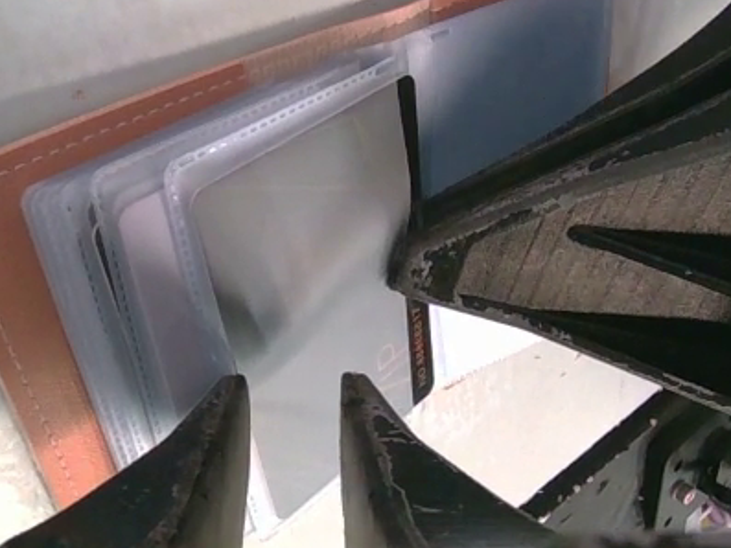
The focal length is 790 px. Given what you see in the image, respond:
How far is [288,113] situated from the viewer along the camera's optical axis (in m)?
0.143

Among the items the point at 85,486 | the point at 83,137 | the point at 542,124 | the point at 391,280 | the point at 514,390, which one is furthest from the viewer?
the point at 514,390

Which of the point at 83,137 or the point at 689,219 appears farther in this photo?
the point at 689,219

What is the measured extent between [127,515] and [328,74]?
96 millimetres

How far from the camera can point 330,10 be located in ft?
0.487

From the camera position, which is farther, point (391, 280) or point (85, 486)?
point (391, 280)

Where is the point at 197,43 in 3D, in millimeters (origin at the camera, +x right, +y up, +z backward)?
(-29, 39, -133)

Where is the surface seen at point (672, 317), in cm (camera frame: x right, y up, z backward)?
(6.4, -0.9, -17.1)

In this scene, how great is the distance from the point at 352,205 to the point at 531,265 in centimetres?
3.8

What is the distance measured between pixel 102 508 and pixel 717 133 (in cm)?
11.9

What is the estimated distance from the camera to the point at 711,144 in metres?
0.144

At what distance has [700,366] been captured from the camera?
168 mm

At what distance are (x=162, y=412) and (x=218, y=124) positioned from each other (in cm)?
5.6

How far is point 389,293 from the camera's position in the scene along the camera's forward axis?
18.0 cm

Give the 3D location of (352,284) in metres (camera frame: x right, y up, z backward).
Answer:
(-0.003, -0.002, -0.170)

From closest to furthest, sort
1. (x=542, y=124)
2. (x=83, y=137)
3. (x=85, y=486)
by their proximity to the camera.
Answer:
(x=83, y=137)
(x=85, y=486)
(x=542, y=124)

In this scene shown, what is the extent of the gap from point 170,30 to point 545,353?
16.9cm

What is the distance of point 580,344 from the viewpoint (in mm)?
170

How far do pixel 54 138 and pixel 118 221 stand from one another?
17 mm

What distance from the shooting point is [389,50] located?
158 mm

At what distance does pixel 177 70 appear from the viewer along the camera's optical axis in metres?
0.133

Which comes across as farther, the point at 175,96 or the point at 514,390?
the point at 514,390

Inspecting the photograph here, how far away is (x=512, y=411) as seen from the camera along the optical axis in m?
0.257
